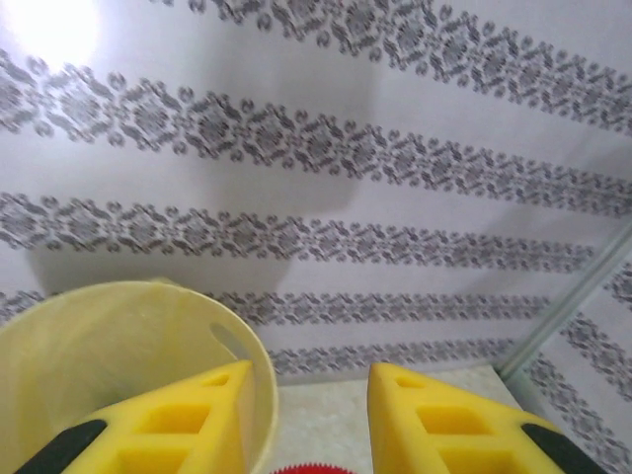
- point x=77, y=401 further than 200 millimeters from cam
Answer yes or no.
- yes
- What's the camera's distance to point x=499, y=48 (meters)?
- ~0.433 meters
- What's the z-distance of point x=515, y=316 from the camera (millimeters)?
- ~819 millimeters
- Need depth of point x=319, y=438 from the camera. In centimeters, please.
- ~66.4 centimeters
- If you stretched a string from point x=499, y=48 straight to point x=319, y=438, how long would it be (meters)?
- ~0.634 meters
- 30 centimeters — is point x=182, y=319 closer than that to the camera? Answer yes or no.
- no
